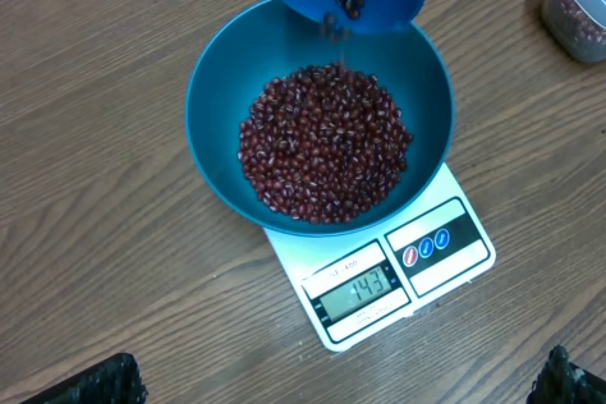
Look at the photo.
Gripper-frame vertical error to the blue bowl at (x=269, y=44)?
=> 62 mm up
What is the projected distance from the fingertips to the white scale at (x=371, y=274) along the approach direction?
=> 203 mm
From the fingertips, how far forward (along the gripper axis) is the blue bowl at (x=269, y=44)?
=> 259 mm
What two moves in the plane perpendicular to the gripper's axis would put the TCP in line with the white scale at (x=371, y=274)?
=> 20 mm right, 99 mm down
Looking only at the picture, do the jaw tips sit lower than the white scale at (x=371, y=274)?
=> yes
